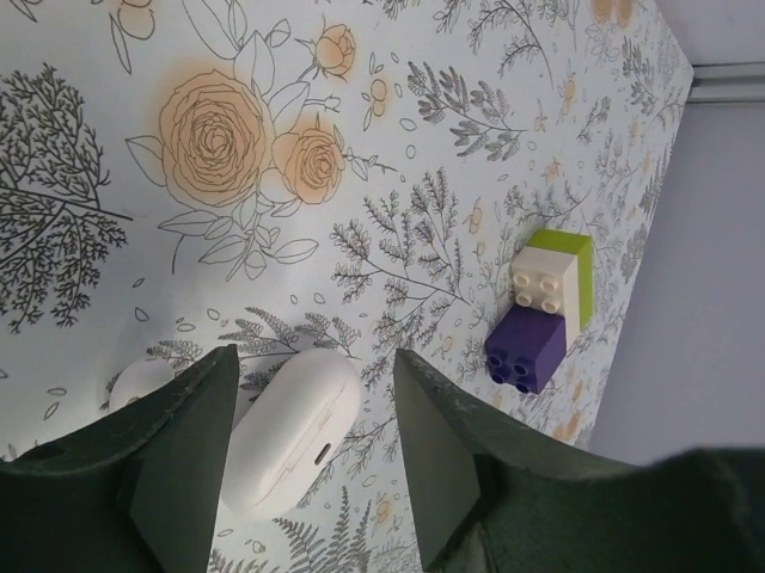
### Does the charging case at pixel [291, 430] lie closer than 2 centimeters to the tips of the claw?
no

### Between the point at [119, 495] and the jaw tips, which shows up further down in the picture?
the point at [119, 495]

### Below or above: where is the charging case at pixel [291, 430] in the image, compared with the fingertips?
below

